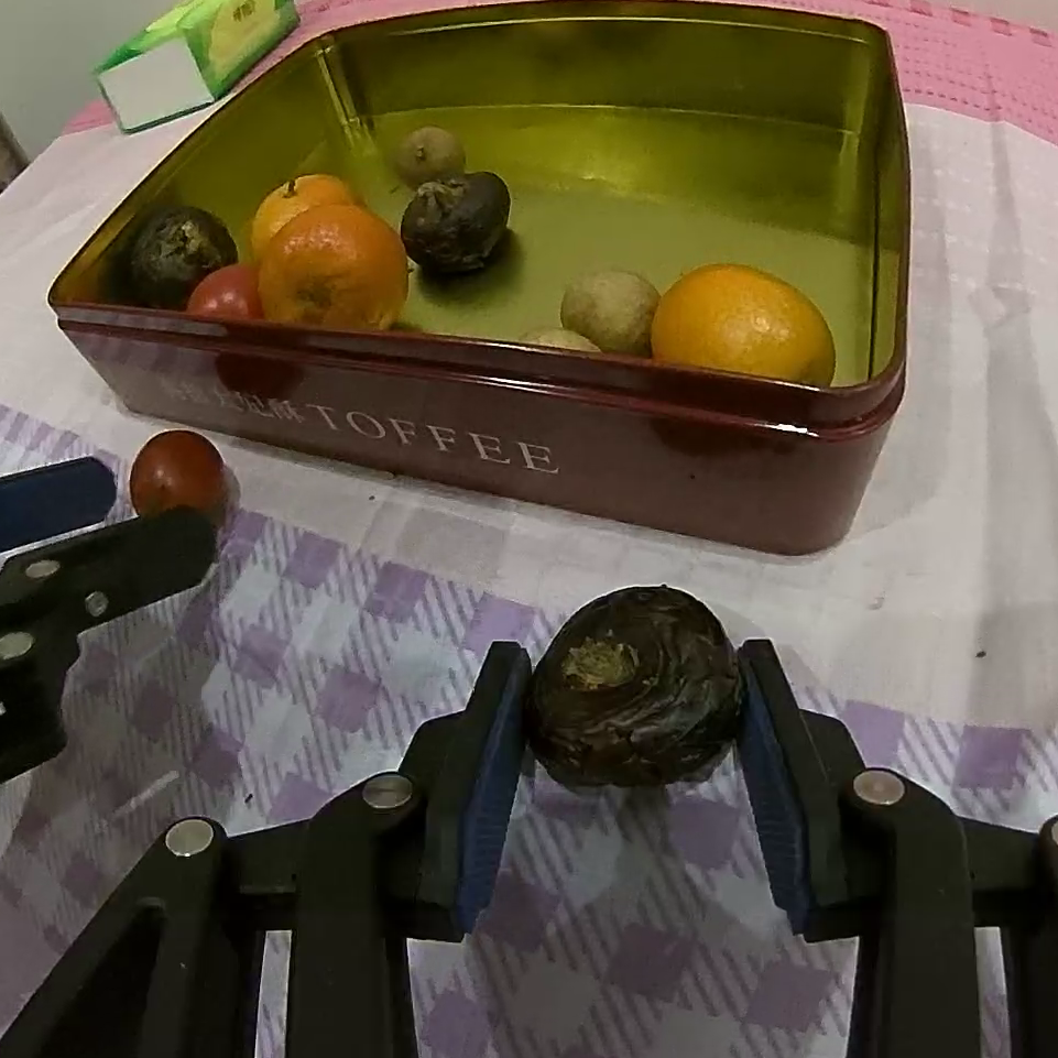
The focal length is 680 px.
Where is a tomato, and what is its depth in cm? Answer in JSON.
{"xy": [226, 294], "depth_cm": 16.4}
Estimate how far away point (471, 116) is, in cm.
25.1
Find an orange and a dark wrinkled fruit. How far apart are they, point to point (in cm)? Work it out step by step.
Orange: at (728, 318), depth ~ 13.2 cm
Dark wrinkled fruit: at (635, 691), depth ~ 10.3 cm
Offset in the image plane ~ 6.8 cm
Depth offset = 13.2 - 10.3 = 2.9 cm
Total distance = sqrt(offset in the image plane**2 + depth offset**2) = sqrt(6.8**2 + 2.9**2) = 7.4 cm
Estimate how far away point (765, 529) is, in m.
0.133
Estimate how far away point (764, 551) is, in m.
0.141
